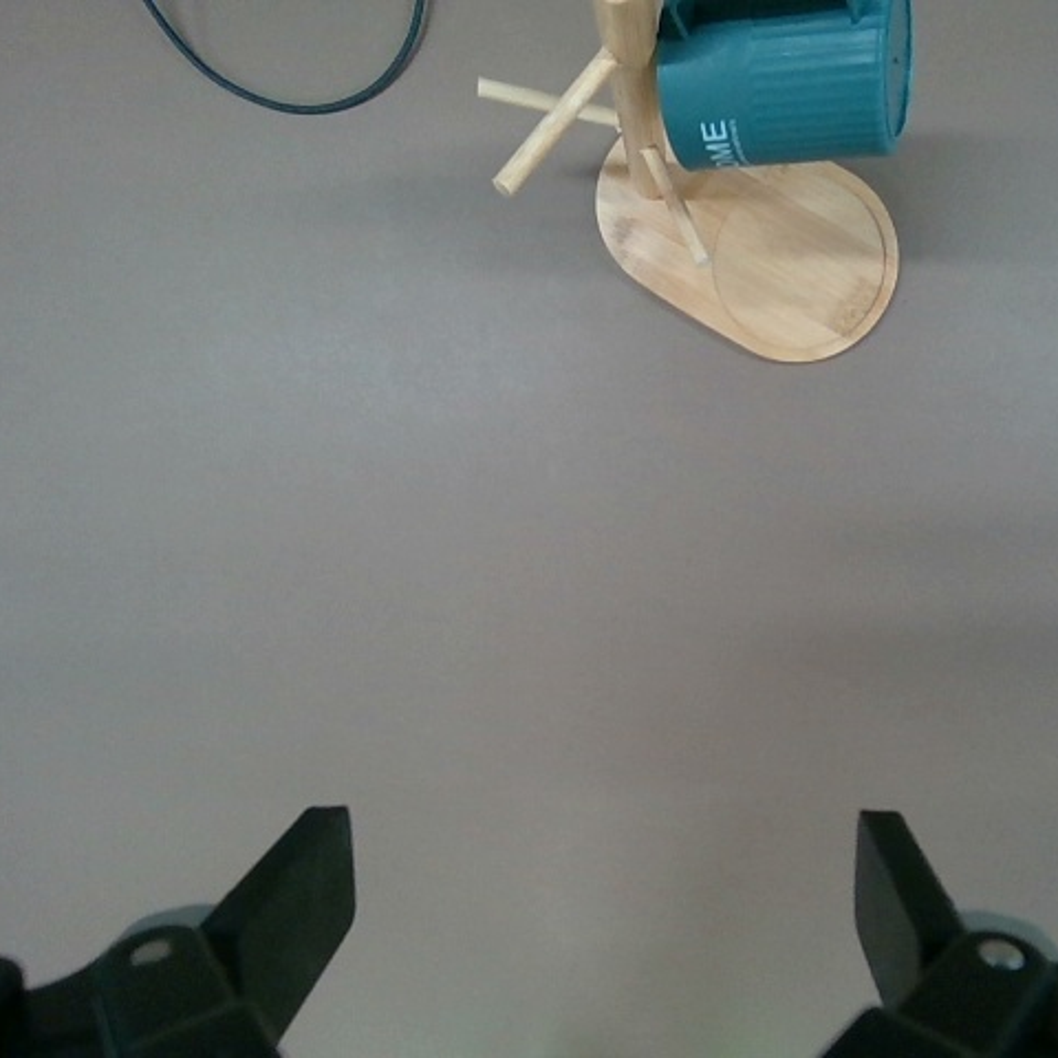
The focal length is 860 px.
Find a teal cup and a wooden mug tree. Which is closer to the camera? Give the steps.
Teal cup: pixel (770, 82), depth ~ 35.3 cm
Wooden mug tree: pixel (779, 254), depth ~ 59.0 cm
Comparison: 35.3 < 59.0
Closer: teal cup
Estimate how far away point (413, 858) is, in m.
0.666
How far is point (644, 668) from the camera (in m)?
0.642
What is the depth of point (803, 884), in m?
0.661
